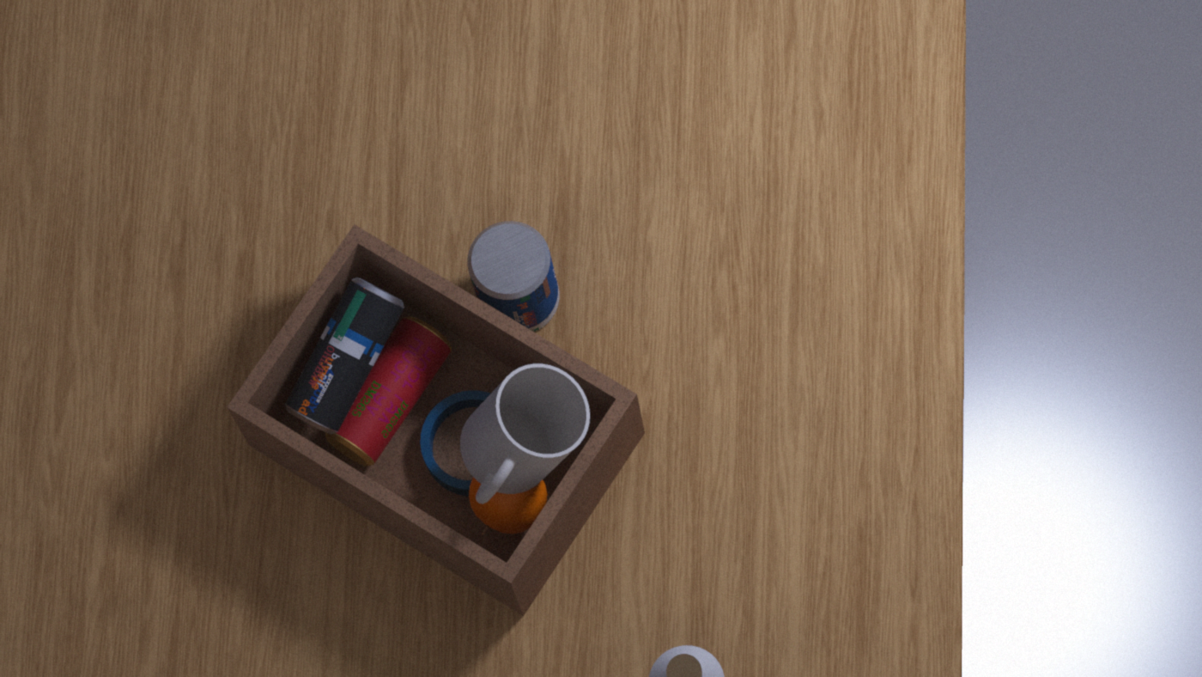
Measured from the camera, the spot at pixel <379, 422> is 10.7 feet away.
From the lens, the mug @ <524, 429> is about 10.5 feet away.
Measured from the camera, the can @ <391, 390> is 10.7 feet away.
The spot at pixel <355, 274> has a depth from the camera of 10.8 feet.
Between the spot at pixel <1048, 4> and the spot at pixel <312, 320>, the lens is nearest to the spot at pixel <312, 320>.
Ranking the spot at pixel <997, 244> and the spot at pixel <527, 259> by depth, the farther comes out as the spot at pixel <997, 244>.
